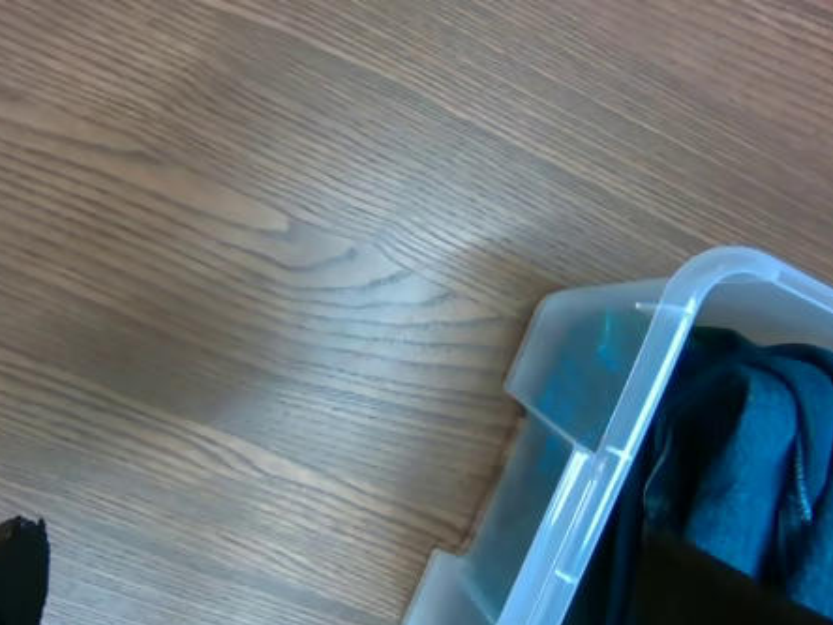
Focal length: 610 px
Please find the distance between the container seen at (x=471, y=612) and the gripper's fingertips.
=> About 254 mm.
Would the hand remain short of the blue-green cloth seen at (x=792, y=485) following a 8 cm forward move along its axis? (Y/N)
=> Y.
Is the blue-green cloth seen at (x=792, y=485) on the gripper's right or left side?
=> Right.
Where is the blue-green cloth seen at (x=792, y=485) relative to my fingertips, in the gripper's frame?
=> Right: 178 mm, then down: 83 mm, then forward: 117 mm.
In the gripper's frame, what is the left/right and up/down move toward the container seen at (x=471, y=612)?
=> Right: 69 mm, then down: 193 mm.
